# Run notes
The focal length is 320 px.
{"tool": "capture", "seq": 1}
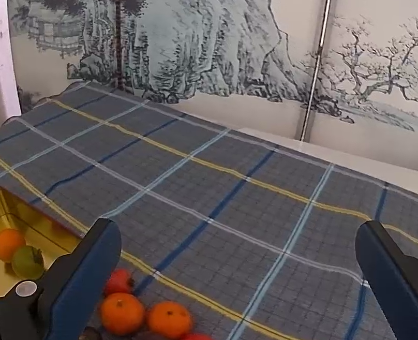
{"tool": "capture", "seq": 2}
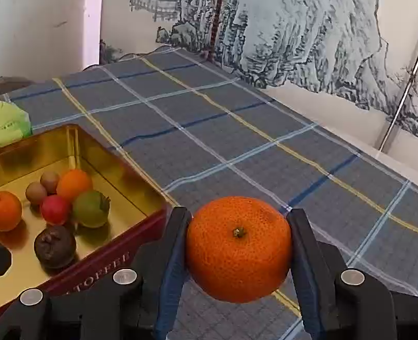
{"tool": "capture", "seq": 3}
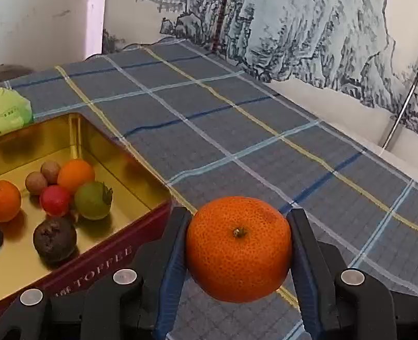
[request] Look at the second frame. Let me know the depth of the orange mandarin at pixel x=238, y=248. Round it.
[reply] 10 cm
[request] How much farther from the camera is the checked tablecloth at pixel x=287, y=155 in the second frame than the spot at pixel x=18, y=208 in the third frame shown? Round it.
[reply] 21 cm
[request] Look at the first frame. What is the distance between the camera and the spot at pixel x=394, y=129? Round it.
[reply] 61 cm
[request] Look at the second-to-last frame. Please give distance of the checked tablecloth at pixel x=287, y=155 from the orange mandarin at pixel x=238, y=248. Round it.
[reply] 40 cm
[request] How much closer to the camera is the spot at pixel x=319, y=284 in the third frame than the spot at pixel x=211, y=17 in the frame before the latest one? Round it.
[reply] 67 cm
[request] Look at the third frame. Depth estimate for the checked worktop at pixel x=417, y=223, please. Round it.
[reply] 38 cm
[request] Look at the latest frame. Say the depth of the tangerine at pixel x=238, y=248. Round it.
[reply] 10 cm
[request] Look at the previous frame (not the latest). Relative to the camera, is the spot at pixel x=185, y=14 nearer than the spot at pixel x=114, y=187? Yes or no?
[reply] No
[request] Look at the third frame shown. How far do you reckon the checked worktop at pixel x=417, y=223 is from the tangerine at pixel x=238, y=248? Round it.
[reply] 40 cm
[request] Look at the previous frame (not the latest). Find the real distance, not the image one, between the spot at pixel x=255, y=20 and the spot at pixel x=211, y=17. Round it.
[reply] 13 cm
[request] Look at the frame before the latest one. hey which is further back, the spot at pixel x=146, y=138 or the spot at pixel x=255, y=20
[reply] The spot at pixel x=255, y=20
